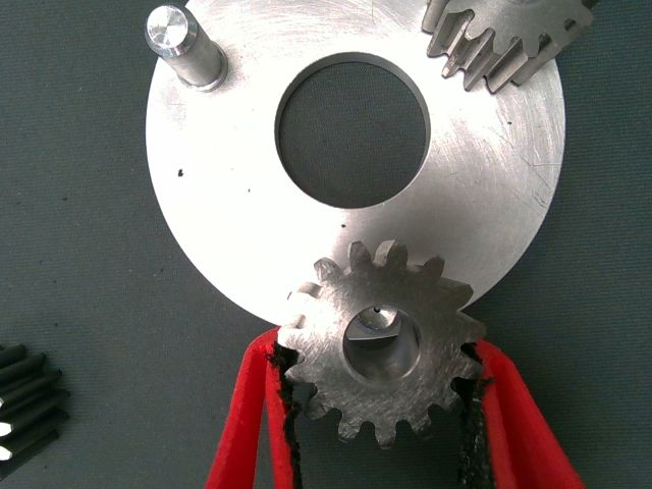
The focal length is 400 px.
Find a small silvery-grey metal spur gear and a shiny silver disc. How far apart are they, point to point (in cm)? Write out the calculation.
Small silvery-grey metal spur gear: at (379, 333), depth ≈ 11.9 cm
Shiny silver disc: at (472, 209), depth ≈ 12.9 cm
Offset across the image ≈ 4.9 cm
Depth offset = 12.9 − 11.9 = 1.0 cm
Total distance = √(offset across the image² + depth offset²) = √(4.9² + 1.0²) = 5.0 cm
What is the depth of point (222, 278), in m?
0.132
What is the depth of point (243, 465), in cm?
6.6
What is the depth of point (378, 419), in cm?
7.7
